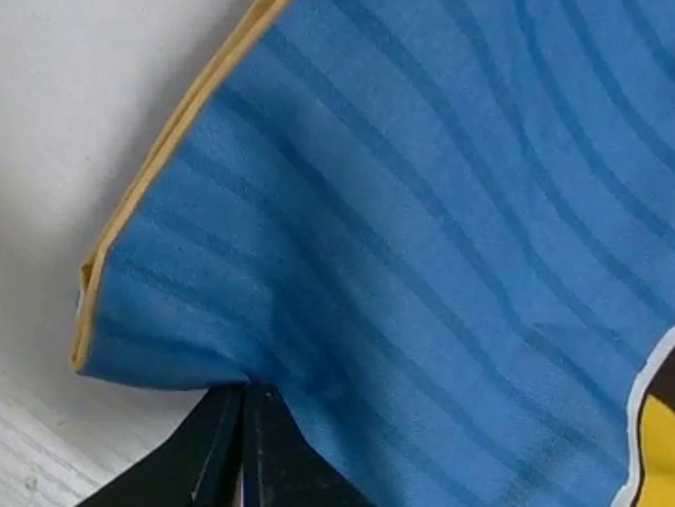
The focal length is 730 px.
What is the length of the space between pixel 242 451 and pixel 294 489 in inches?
1.51

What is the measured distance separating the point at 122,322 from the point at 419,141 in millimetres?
64

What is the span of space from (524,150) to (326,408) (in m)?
0.065

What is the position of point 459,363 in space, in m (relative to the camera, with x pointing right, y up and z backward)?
(0.025, -0.023, -0.154)

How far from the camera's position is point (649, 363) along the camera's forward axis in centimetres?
17.3

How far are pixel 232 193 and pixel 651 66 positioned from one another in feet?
0.300

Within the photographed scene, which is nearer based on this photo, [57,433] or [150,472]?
[150,472]

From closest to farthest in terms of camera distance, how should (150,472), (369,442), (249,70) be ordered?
(150,472) < (249,70) < (369,442)

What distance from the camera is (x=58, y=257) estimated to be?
134mm

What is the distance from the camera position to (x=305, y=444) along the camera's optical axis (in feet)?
0.344

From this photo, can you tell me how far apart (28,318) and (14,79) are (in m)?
0.044

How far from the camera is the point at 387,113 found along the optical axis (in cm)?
13.6

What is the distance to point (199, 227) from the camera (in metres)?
0.131

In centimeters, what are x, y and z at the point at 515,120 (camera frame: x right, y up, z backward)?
(3.4, 2.6, -14.9)

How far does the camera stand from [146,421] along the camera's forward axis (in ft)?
0.477

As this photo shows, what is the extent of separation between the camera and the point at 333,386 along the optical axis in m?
0.147

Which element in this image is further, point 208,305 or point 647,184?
point 647,184

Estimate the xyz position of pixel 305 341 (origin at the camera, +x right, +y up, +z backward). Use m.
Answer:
(-0.006, -0.017, -0.143)

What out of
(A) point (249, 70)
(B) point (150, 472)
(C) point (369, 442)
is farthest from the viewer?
(C) point (369, 442)

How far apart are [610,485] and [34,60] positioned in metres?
0.153

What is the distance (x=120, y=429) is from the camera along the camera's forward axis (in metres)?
0.144

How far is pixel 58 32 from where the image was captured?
0.126 meters

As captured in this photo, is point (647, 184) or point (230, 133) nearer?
point (230, 133)
